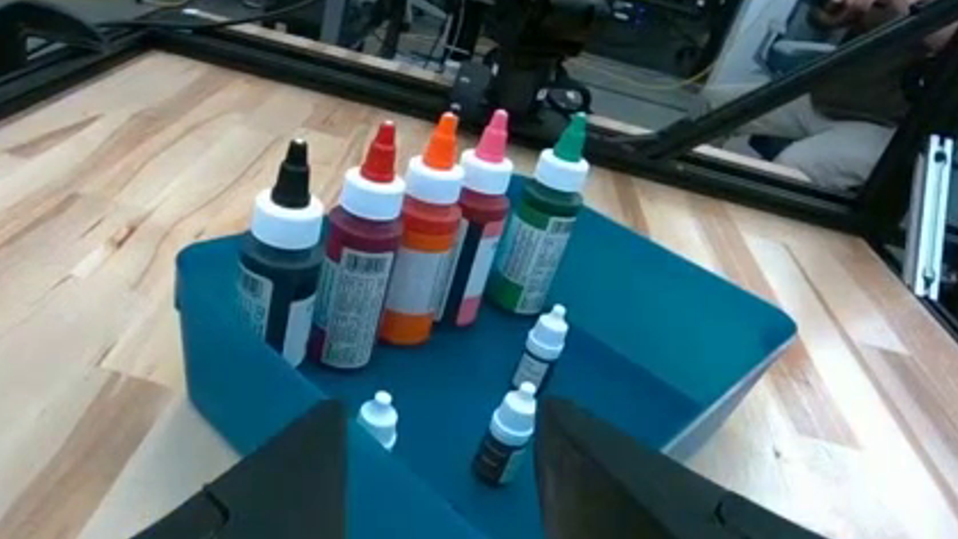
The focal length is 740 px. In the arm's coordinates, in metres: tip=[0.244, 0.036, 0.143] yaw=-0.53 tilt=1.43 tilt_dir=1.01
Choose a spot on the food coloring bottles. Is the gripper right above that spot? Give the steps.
Food coloring bottles: at (421, 243)
Spot straight below the gripper: below the image
Gap right in the image ≈ 0.025 m
Gap up in the image ≈ 0.245 m
Image right, in the arm's axes = (cos(yaw), sin(yaw)) = (cos(-0.53), sin(-0.53)) = (0.863, -0.506)
Image up, in the arm's axes = (-sin(yaw), cos(yaw)) = (0.506, 0.863)
Move = gap right × image right + gap up × image up = 0.025 × (0.863, -0.506) + 0.245 × (0.506, 0.863) = (0.146, 0.199) m
Target = tip + move = (0.244, 0.036) + (0.146, 0.199) = (0.390, 0.235) m
Distance to move = √(0.146² + 0.199²) = 0.247 m
Lined up (within 0.02 m)? 0.247 ≥ 0.02, so no
